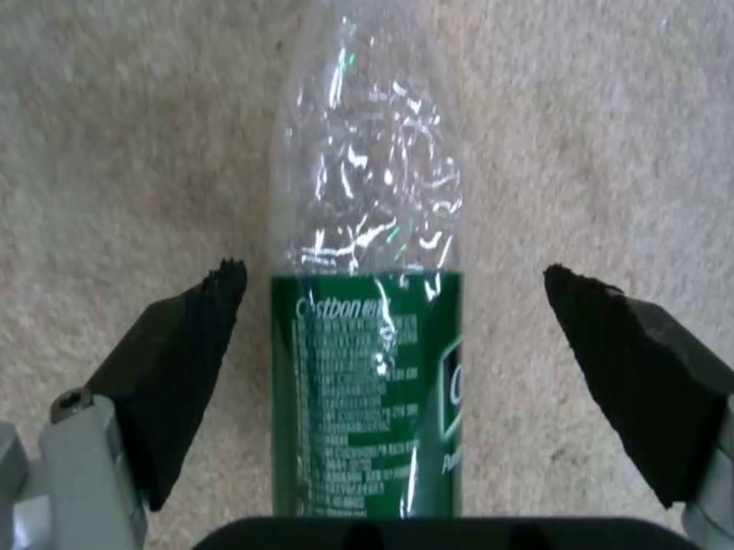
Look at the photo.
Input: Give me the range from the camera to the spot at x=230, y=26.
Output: 144 mm
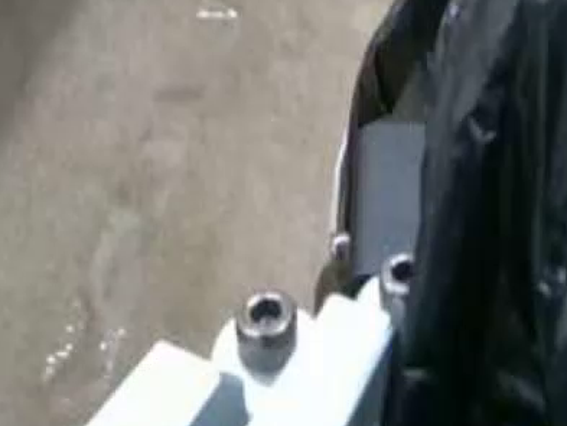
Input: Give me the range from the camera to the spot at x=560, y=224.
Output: 70 mm
